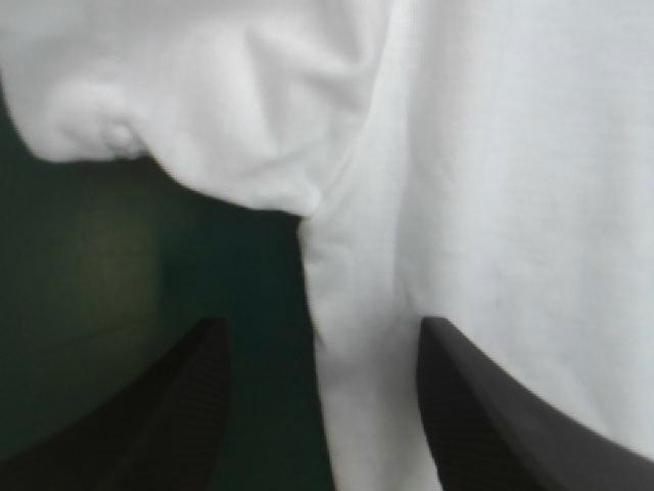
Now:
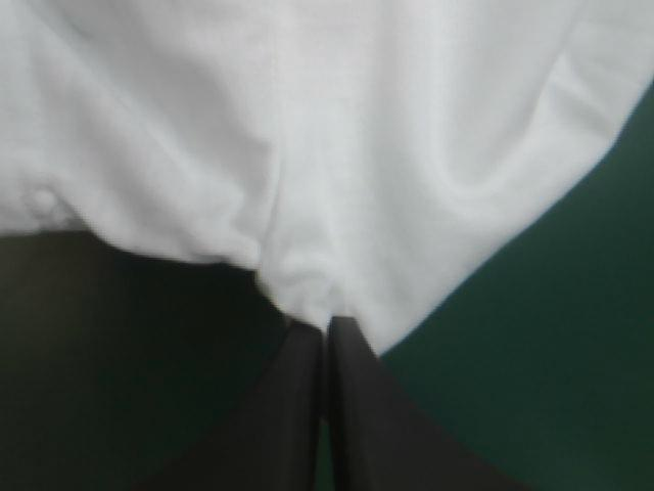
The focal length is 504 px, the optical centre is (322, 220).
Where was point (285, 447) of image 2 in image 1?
on the gripper
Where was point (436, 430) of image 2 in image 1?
on the gripper
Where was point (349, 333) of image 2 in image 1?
on the gripper
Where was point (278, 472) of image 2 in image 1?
on the gripper
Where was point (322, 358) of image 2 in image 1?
on the gripper
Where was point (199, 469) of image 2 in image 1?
on the gripper
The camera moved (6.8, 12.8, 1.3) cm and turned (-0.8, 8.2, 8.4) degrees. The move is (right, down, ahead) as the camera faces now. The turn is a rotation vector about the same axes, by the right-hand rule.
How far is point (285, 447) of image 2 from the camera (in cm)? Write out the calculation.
Match in image 1: it moves with the camera, so can't triangulate
Depth by eye: about 6.8 cm
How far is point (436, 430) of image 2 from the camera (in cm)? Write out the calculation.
Match in image 1: it moves with the camera, so can't triangulate
Depth by eye: about 7.3 cm
